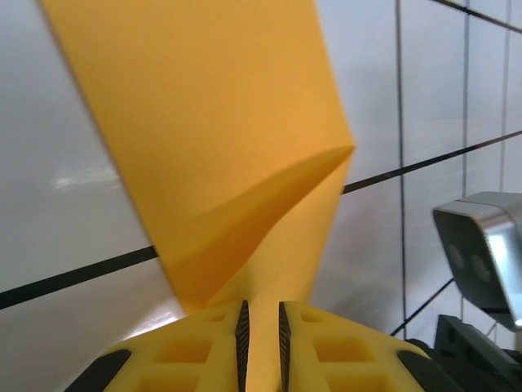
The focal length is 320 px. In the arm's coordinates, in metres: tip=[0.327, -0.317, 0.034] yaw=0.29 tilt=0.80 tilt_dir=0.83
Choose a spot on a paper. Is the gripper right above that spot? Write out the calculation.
Paper: pixel (221, 122)
Where the gripper would land: (216, 291)
Error right in the picture: about 0.003 m
Error up in the picture: about 0.058 m
Picture right, in the arm's axes = (cos(yaw), sin(yaw)) = (cos(0.29), sin(0.29)) = (0.958, 0.286)
Picture up, in the arm's axes = (-sin(yaw), cos(yaw)) = (-0.286, 0.958)
Move = error right * picture right + error up * picture up = 0.003 * (0.958, 0.286) + 0.058 * (-0.286, 0.958) = (-0.014, 0.056) m
New position = tip + move = (0.327, -0.317) + (-0.014, 0.056) = (0.313, -0.261) m
Length of the move = sqrt((-0.014)^2 + 0.056^2) = 0.058 m
Lined up (within 0.02 m)? 0.058 >= 0.02, so no
